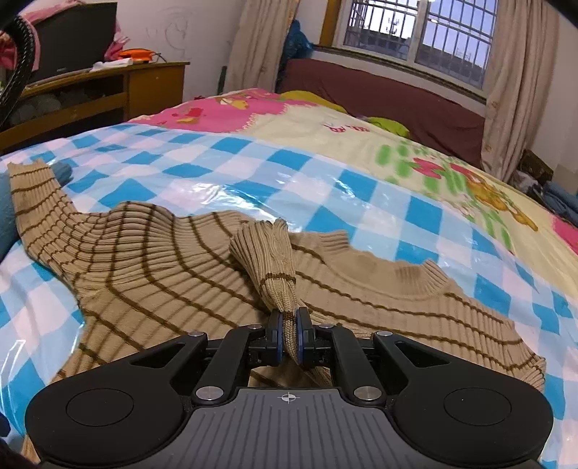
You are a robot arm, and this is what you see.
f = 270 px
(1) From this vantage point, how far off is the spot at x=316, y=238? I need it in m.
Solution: 0.274
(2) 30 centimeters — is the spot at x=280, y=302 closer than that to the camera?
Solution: Yep
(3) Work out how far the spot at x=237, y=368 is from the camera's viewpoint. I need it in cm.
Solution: 6.6
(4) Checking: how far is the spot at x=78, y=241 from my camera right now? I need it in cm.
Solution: 19.4
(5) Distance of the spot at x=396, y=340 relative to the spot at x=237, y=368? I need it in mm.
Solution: 50
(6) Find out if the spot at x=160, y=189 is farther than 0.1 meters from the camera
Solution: Yep
